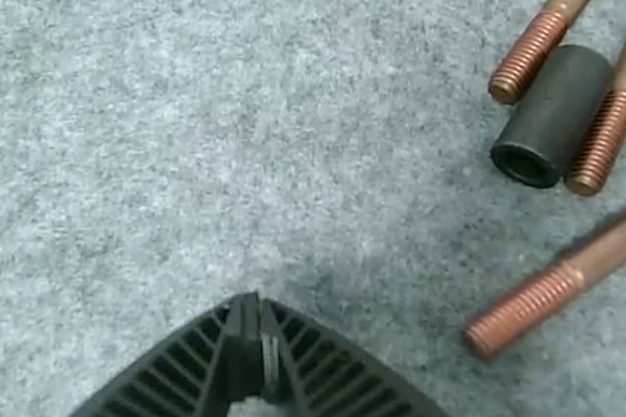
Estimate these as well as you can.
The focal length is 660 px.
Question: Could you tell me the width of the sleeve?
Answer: ~1.8 centimeters

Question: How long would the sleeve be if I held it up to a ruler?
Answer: ~3.7 centimeters

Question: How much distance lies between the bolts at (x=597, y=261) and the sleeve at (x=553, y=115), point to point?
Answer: ~3.6 centimeters

